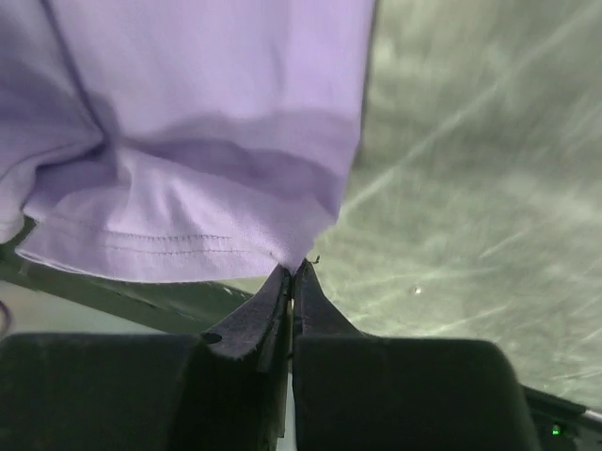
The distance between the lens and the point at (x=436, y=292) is 244 millimeters.
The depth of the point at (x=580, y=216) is 177 millimeters.
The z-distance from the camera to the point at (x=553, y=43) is 130 millimeters.
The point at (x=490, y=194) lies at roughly 180 millimeters from the camera.
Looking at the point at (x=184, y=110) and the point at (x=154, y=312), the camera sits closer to the point at (x=184, y=110).
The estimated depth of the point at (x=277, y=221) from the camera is 154 millimeters.
